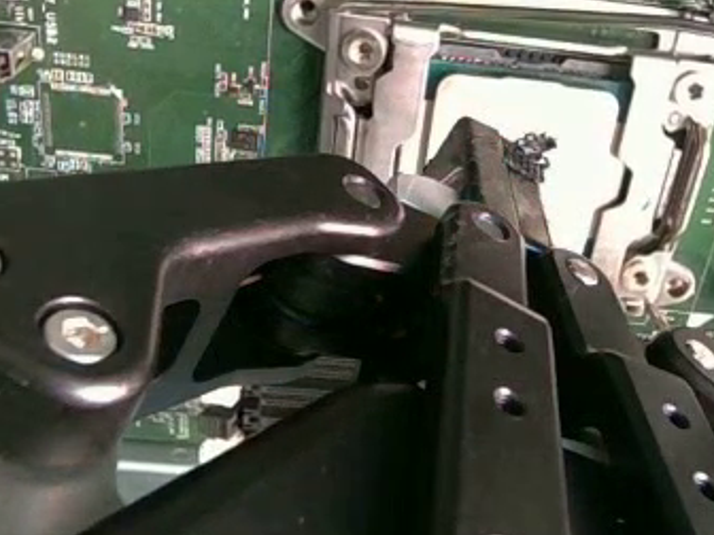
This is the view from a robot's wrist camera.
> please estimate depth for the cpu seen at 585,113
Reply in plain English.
About 0.170m from the camera.
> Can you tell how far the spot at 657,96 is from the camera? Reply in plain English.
Somewhere near 0.167m.
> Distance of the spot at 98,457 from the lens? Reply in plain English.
It's 0.074m away.
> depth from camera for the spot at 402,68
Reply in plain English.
That's 0.167m.
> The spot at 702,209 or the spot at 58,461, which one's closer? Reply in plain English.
Looks like the spot at 58,461.
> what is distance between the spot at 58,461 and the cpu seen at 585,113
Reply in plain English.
Roughly 0.131m.
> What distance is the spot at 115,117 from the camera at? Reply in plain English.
Maybe 0.182m.
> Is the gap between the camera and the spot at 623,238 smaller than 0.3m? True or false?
True
